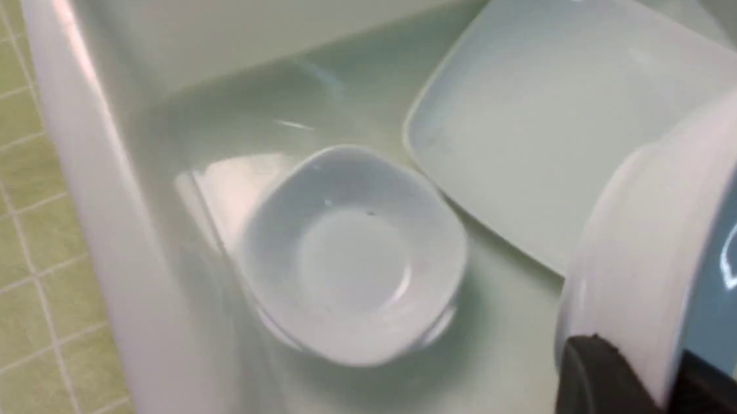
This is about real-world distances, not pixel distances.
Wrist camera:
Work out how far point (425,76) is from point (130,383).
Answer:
12.2 inches.
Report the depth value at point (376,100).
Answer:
17.3 inches.
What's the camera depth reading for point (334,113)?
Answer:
17.1 inches.
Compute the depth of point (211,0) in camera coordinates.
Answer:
15.5 inches.
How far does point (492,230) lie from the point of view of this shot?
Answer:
15.3 inches.
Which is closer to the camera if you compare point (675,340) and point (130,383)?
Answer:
Point (675,340).
